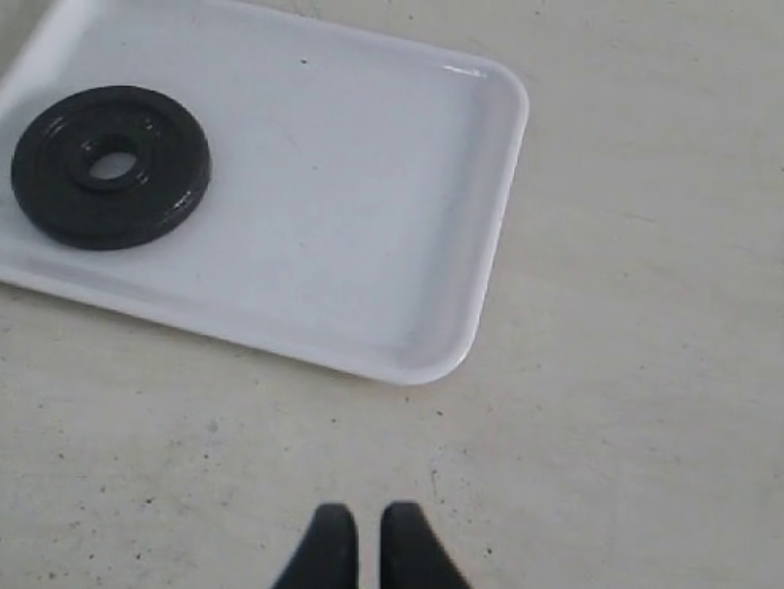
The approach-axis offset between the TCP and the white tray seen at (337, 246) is 262 millimeters.
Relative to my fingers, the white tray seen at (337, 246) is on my left.
